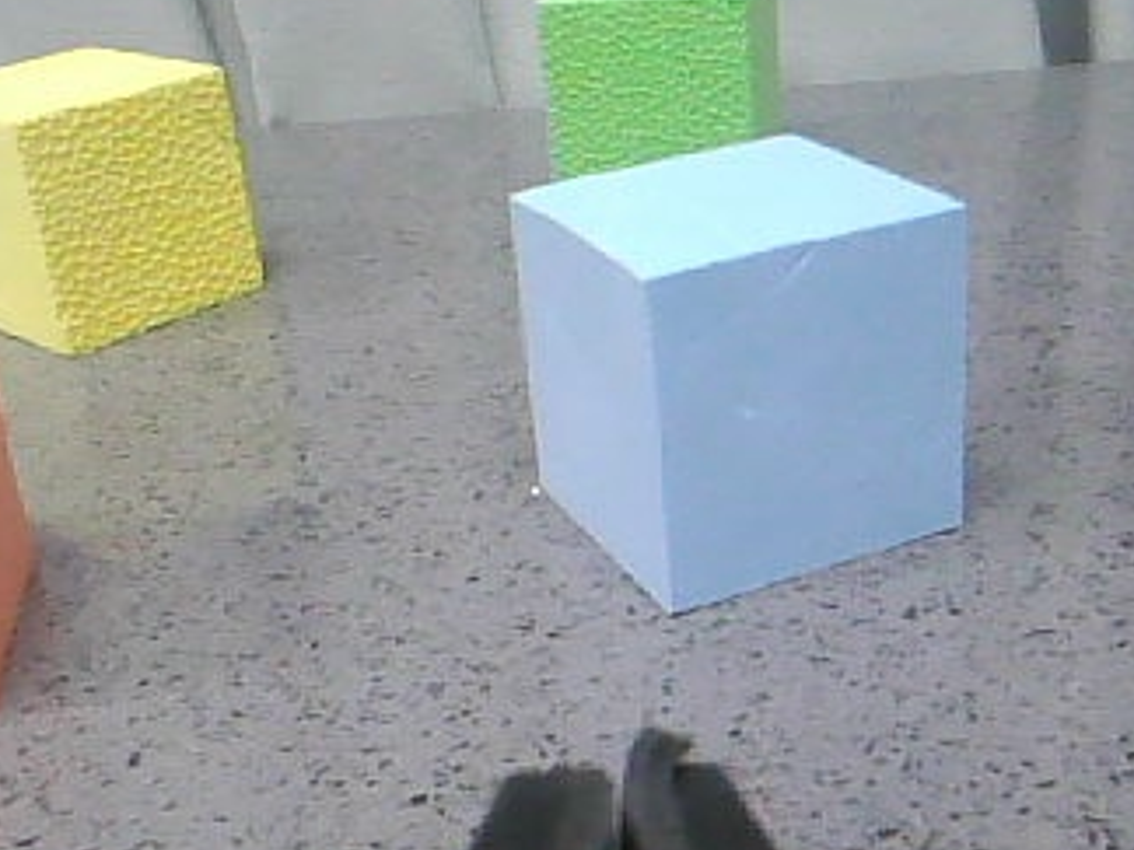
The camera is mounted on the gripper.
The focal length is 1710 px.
1. Which would a vertical shutter slit moving right-to-left across the frame expose last, the pale blue block near x=740, y=313 or the yellow cube near x=82, y=176?
The yellow cube
2. If the camera photo were rotated 180 degrees, which side of the yellow cube near x=82, y=176 would the pale blue block near x=740, y=313 appear on: left or right?
Left
3. Does the pale blue block near x=740, y=313 fail to be nearer the camera than the yellow cube near x=82, y=176?
No
